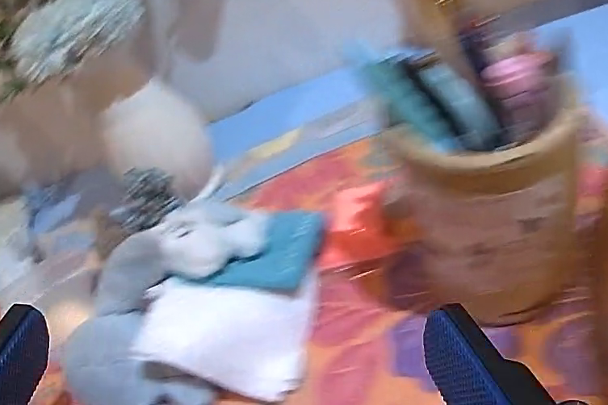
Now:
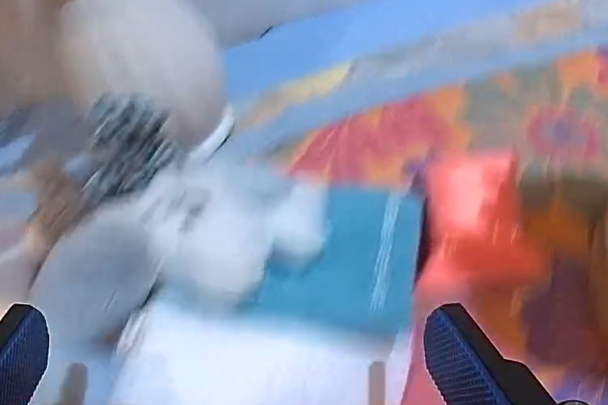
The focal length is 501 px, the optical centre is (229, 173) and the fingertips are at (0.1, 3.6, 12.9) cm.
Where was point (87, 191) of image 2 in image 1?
[126, 227]
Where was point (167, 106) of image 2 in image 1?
[173, 172]
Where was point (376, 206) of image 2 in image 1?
[294, 222]
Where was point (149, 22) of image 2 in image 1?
[158, 118]
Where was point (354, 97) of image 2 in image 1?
[299, 153]
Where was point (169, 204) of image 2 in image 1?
[172, 230]
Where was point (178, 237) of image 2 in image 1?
[178, 246]
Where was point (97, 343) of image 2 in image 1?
[134, 310]
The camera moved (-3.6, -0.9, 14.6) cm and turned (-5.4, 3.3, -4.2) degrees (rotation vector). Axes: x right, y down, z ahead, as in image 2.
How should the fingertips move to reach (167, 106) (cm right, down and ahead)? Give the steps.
Match in image 1: (173, 172)
Lens distortion: small
Corrected for the turn = (173, 172) rotated by (5.4, -3.3, 4.2) degrees = (145, 119)
Disparity in x = 145 - 167 = -22 px
Pixels from centre = 145 - 229 = -84 px
Depth = (focal length * move right - pixels from centre * move ahead) / disparity = (501 * (-3.6) - (-84) * 14.6) / (-22) = (-1803.6 - (-1226.4)) / (-22) = -577.2 / (-22) = 26.2 cm
Right of the camera = (x - centre x) * depth / focal length = (167 - 229) * 26.2 / 501 = -3.2 cm
Down from the camera = (y - centre y) * depth / focal length = (106 - 173) * 26.2 / 501 = -3.5 cm
Offset = (right, down, depth) - fingertips = (-3.2, -3.5, 26.2) - (0.1, 3.6, 12.9) = (-3.3, -7.1, 13.3) cm
Between the fingers? no
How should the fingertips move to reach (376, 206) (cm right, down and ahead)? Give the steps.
Match in image 1: (294, 222)
Lens distortion: small
Corrected for the turn = (294, 222) rotated by (5.4, -3.3, 4.2) degrees = (263, 178)
Disparity in x = 263 - 376 = -113 px
Pixels from centre = 263 - 229 = 34 px
Depth = (focal length * move right - pixels from centre * move ahead) / disparity = (501 * (-3.6) - 34 * 14.6) / (-113) = (-1803.6 - 496.4) / (-113) = -2300 / (-113) = 20.4 cm
Right of the camera ≈ 6.2 cm
Down from the camera ≈ 1.4 cm
Offset = (right, down, depth) - fingertips = (6.2, 1.4, 20.4) - (0.1, 3.6, 12.9) = (6.1, -2.2, 7.5) cm
Between the fingers? no
